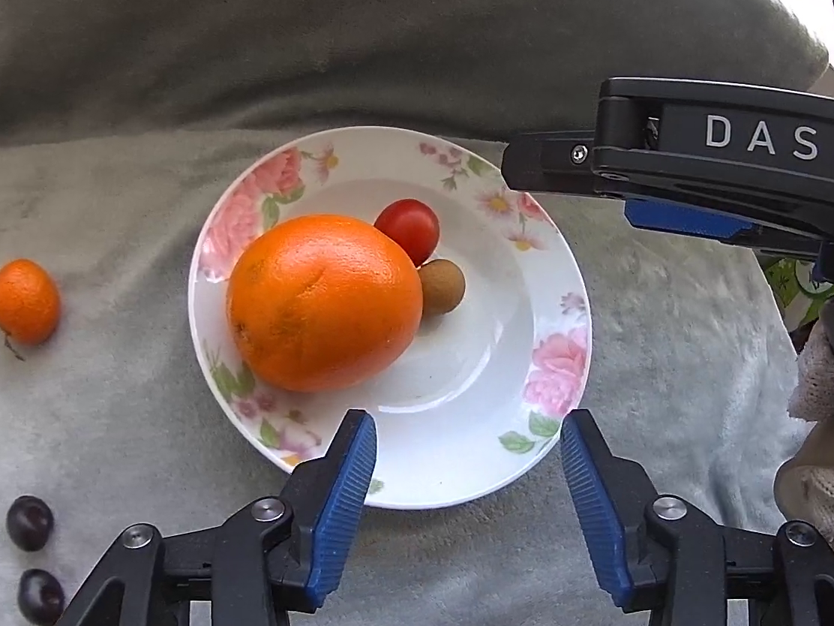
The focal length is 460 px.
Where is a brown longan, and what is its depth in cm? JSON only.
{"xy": [442, 287], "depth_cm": 20.5}
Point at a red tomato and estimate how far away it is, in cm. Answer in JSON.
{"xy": [409, 228], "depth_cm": 20.4}
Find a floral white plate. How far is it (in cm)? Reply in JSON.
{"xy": [478, 462], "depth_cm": 17.5}
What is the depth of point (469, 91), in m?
0.275
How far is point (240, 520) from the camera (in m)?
0.070
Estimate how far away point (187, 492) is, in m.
0.145
